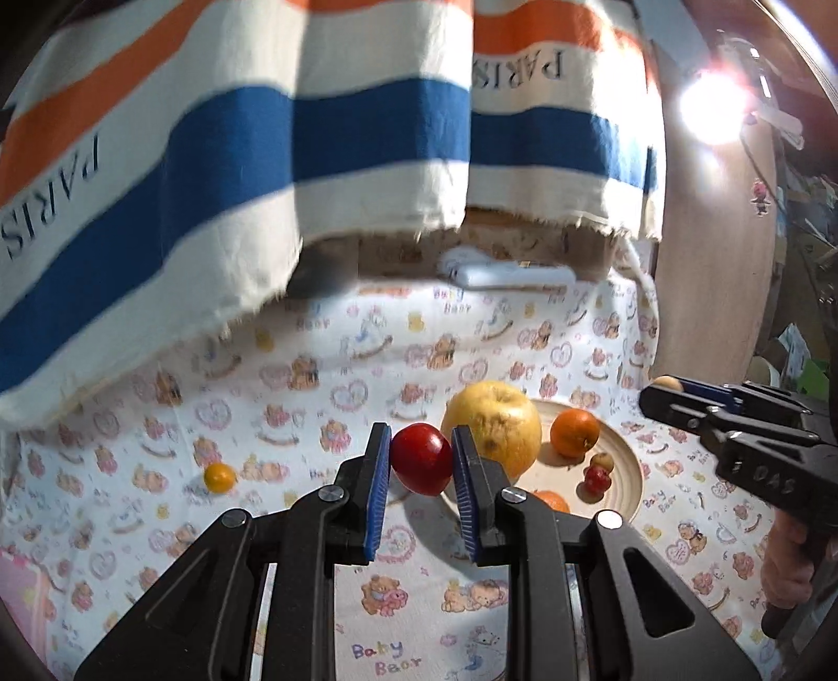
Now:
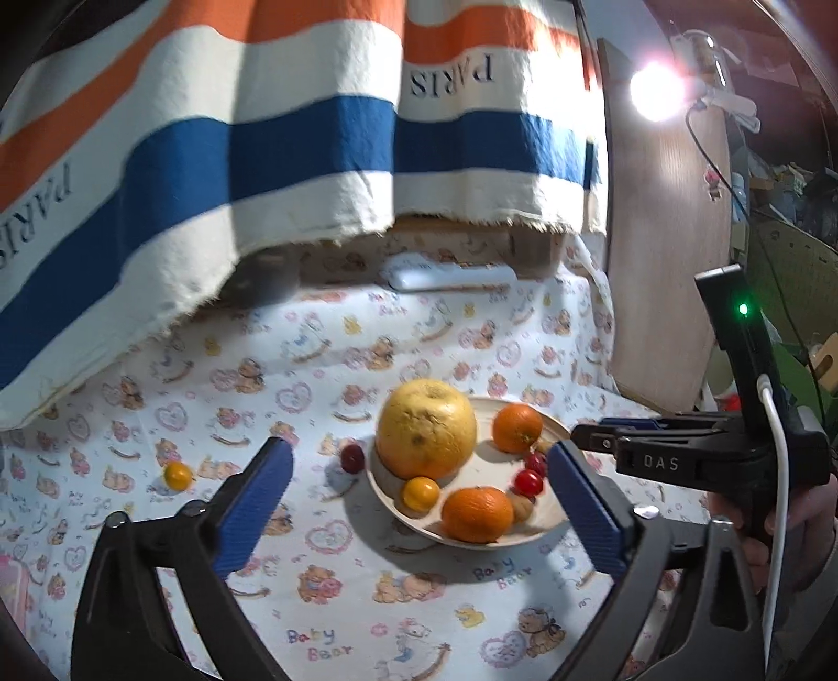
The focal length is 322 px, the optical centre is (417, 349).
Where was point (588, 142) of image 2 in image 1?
[649, 147]
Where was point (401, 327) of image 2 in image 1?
[465, 325]
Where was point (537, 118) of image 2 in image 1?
[606, 121]
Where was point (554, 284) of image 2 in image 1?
[606, 287]
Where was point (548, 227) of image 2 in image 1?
[612, 231]
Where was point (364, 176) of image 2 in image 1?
[447, 166]
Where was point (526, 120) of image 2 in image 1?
[596, 122]
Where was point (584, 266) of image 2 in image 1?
[631, 268]
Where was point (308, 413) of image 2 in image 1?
[362, 412]
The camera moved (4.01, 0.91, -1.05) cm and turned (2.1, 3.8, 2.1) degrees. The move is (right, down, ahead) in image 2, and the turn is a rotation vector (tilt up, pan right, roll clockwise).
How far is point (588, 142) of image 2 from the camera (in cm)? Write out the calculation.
Same point in image 1: (649, 147)
Lens distortion: too large to triangulate
Estimated depth ≈ 27.9 cm
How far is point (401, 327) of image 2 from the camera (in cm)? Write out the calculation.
Same point in image 1: (465, 325)
Lens distortion: small
Without the rotation = (465, 325) rotated by (-2.1, -3.8, -2.1) degrees = (443, 336)
Parallax in x = 443 - 401 = 42 px
Pixels from centre = 443 - 417 = 26 px
Depth = (focal length * move right - pixels from centre * move ahead) / parallax = (322 * 4.01 - 26 * (-1.05)) / 42 = (1291.22 - (-27.3)) / 42 = 1318.52 / 42 = 31.4 cm
